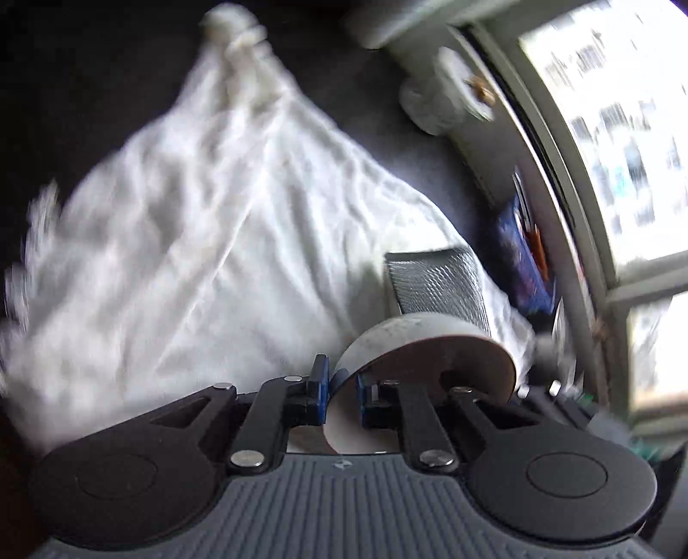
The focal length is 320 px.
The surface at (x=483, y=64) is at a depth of 35 cm.
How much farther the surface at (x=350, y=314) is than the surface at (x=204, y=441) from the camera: 16 cm.
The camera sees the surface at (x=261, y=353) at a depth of 17 cm.
